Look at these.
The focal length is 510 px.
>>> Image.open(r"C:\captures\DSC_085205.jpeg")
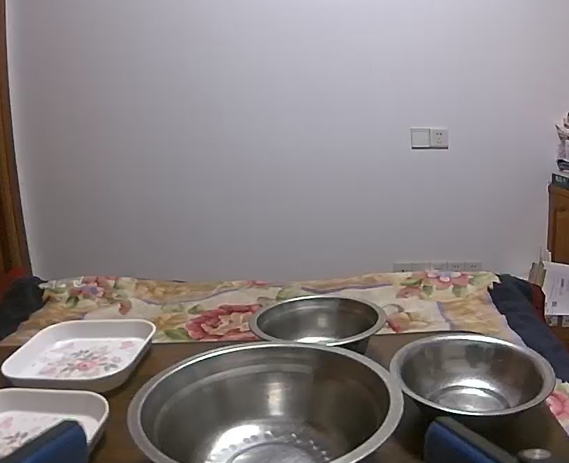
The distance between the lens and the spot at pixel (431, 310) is 1.33 m.
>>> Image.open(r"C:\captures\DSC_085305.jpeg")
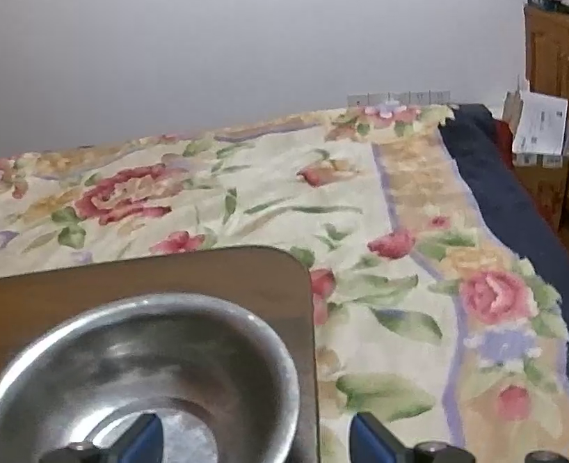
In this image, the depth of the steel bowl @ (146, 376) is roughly 0.22 m.
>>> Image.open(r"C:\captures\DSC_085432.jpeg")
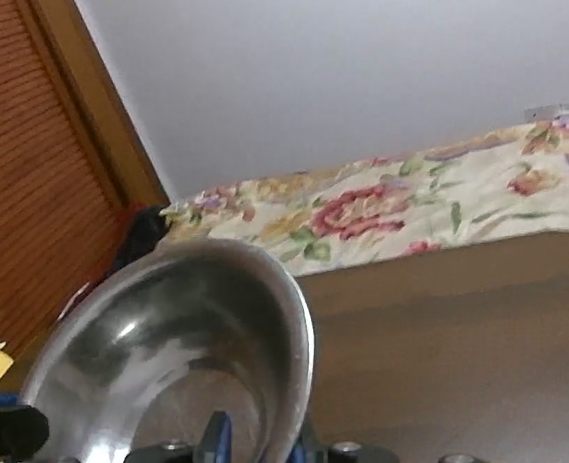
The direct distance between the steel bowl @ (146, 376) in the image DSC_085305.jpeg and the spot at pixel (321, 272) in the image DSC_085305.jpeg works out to 0.56 m.
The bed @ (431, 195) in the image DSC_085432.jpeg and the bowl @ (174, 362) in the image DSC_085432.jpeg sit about 1.12 m from each other.
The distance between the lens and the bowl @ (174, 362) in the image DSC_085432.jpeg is 0.20 m.
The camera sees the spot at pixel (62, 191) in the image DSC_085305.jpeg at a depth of 1.20 m.
